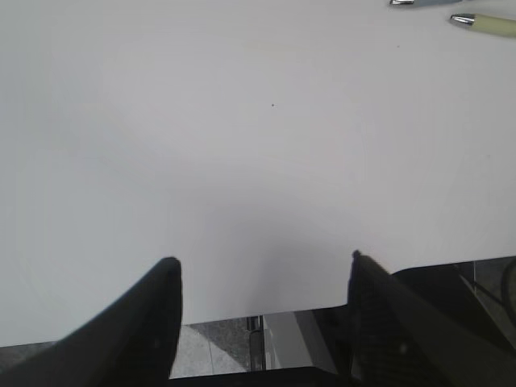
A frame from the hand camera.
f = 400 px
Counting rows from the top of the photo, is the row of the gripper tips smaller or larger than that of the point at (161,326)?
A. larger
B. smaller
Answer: B. smaller
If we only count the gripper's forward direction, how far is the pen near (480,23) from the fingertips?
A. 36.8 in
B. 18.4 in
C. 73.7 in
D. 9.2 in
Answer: D. 9.2 in
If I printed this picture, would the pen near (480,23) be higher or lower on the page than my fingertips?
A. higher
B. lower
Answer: A. higher
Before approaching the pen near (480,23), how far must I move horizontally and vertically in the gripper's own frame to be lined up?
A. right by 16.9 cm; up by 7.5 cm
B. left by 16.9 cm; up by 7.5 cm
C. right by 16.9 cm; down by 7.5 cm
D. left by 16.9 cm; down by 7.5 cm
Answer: A. right by 16.9 cm; up by 7.5 cm
